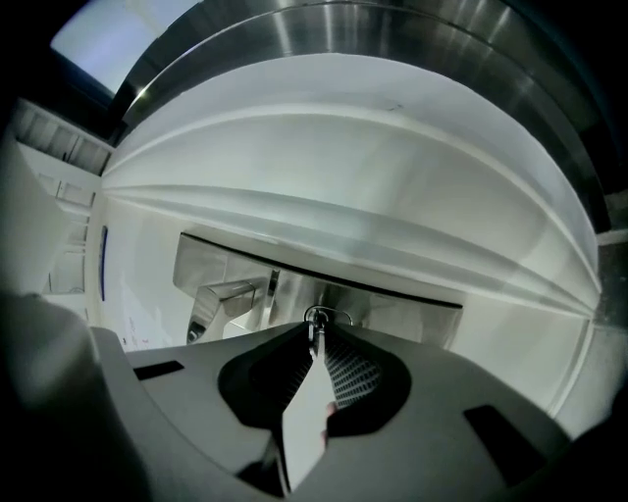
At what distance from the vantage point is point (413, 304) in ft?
0.350

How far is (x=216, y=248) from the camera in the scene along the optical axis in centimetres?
13.7

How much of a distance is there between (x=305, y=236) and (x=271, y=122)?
0.096 m

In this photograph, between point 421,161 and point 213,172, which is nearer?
point 421,161

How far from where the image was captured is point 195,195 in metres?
0.119

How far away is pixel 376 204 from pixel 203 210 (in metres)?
0.149

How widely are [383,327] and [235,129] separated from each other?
0.214 metres

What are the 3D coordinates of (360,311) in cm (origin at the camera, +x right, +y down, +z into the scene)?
(3.7, 5.0, 11.2)

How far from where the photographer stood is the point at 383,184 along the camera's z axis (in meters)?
0.086

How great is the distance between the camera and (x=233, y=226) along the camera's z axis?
111mm

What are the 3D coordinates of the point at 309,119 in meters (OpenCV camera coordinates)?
(-0.004, -0.095, 0.086)

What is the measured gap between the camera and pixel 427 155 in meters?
0.075

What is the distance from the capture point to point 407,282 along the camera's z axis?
0.354ft

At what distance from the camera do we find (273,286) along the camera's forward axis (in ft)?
0.397

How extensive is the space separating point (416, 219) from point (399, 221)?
0.039ft

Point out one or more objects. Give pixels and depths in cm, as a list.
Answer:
- metal door handle (225, 292): 8.9 cm
- key (315, 318): 11.4 cm
- lock plate (402, 302): 10.8 cm

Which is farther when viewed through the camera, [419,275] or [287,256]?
[287,256]
